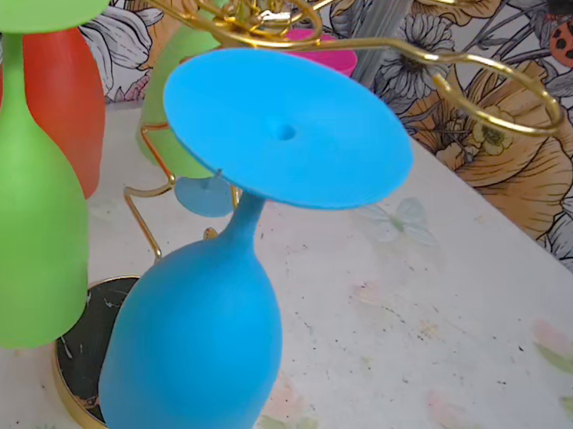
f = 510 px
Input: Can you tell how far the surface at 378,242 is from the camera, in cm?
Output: 67.5 cm.
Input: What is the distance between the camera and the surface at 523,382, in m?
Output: 0.589 m.
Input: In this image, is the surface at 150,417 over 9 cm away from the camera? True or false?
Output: True.
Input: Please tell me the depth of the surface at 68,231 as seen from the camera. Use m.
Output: 0.238 m.
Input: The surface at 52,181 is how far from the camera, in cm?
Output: 22.4 cm.
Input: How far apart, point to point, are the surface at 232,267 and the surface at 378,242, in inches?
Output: 19.3 in.
